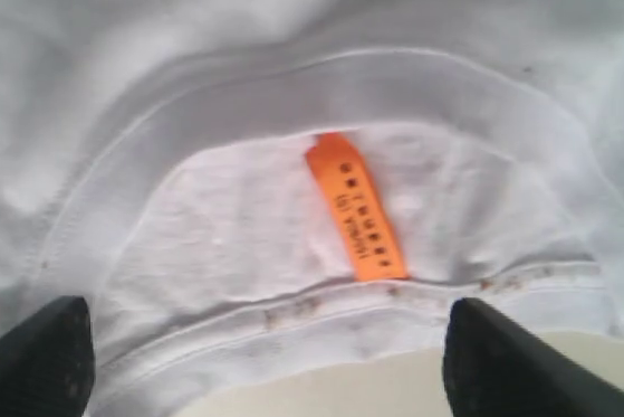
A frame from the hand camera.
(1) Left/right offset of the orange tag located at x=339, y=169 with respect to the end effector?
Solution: right by 1.7 cm
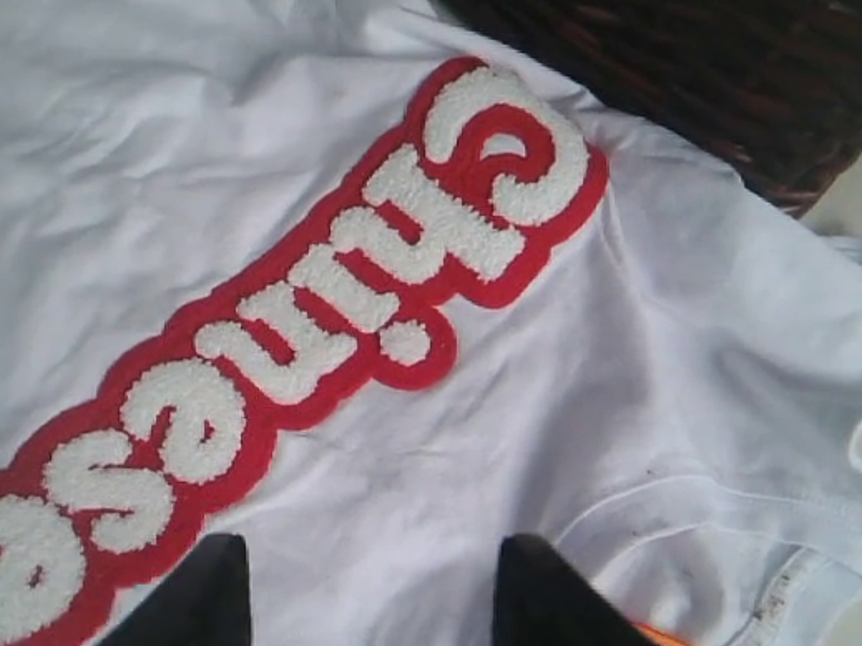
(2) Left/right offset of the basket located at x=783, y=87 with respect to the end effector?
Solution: right by 15.8 cm
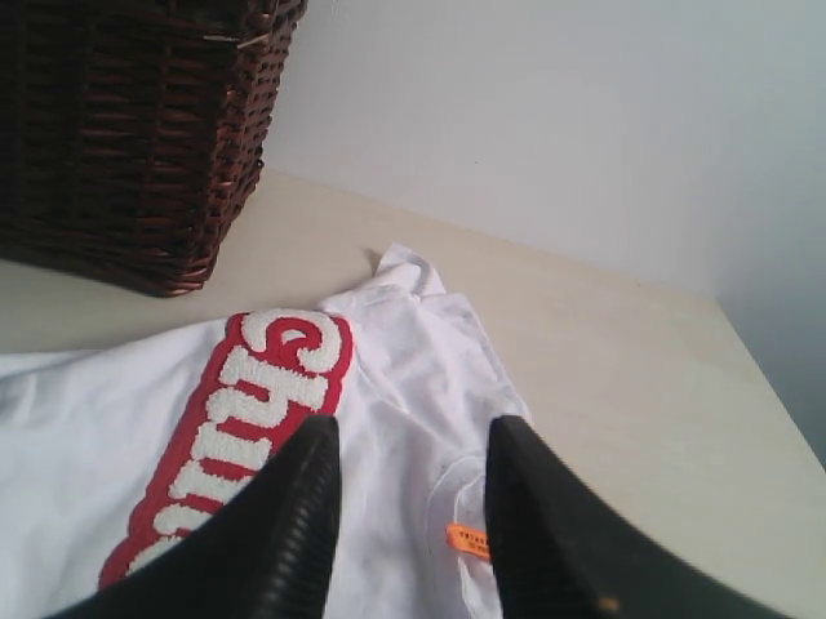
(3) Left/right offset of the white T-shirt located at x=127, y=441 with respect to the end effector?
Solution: left by 15.6 cm
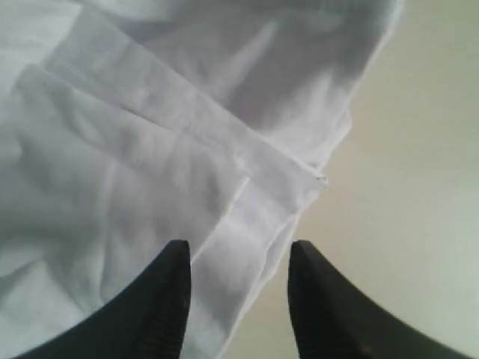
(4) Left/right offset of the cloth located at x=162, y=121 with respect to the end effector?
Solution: left by 3.4 cm
